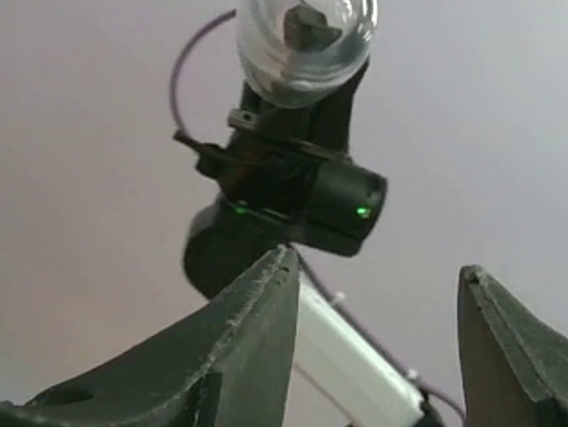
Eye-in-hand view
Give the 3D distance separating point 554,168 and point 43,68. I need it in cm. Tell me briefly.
It's about 66.3 cm.
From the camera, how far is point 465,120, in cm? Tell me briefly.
About 88.0 cm from the camera.
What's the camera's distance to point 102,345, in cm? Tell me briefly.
Roughly 94.6 cm.
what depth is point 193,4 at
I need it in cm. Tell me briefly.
Maybe 88.0 cm.
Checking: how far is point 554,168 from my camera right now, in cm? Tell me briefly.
Point 554,168 sits about 88.6 cm away.
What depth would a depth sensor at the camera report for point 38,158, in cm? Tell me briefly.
I'd say 91.5 cm.
